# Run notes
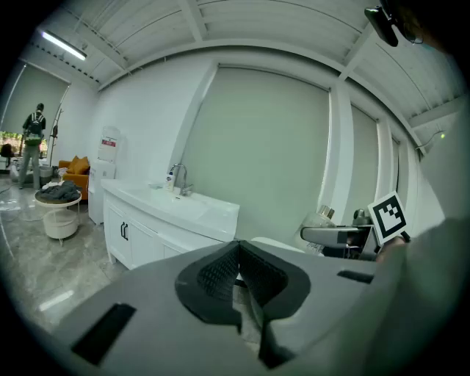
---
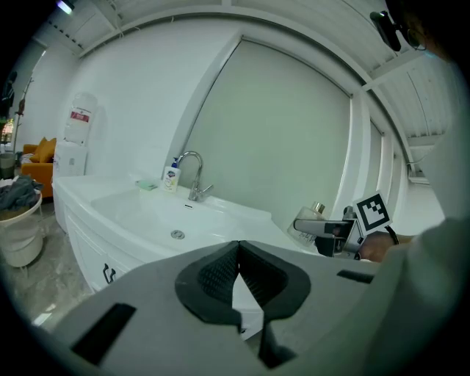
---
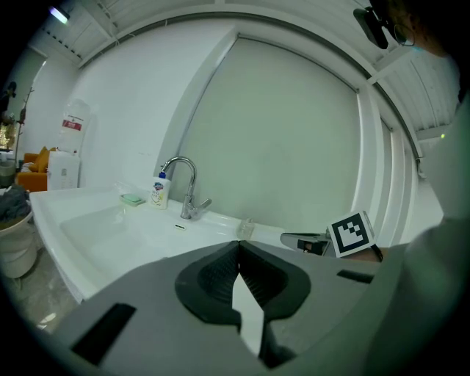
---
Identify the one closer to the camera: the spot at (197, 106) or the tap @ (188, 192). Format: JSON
{"estimate": "tap @ (188, 192)"}
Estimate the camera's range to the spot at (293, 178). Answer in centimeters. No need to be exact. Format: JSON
{"estimate_cm": 70}
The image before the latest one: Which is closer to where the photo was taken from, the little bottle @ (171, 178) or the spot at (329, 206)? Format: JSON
{"estimate": "little bottle @ (171, 178)"}
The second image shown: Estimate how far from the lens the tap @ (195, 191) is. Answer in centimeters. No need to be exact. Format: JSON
{"estimate_cm": 60}
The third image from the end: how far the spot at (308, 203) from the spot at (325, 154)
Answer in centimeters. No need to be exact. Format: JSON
{"estimate_cm": 59}
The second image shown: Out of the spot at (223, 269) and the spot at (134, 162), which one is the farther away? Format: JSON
{"estimate": "spot at (134, 162)"}
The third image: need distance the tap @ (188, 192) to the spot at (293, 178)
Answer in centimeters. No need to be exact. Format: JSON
{"estimate_cm": 65}
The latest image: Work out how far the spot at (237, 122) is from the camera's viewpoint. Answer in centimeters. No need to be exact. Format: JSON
{"estimate_cm": 67}
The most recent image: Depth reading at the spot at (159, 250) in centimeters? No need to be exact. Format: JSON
{"estimate_cm": 38}
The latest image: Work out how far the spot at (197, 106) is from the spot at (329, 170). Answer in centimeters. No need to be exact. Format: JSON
{"estimate_cm": 110}
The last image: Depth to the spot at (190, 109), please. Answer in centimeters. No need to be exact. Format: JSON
{"estimate_cm": 62}
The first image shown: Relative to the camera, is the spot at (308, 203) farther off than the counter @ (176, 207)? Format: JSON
{"estimate": true}
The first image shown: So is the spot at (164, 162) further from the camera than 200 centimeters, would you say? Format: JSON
{"estimate": false}
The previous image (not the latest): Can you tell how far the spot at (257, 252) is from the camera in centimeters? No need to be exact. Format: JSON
{"estimate_cm": 8}
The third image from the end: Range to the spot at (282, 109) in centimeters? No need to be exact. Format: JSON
{"estimate_cm": 105}
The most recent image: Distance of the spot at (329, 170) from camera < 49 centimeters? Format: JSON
{"estimate": false}
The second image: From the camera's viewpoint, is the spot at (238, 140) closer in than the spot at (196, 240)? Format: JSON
{"estimate": false}
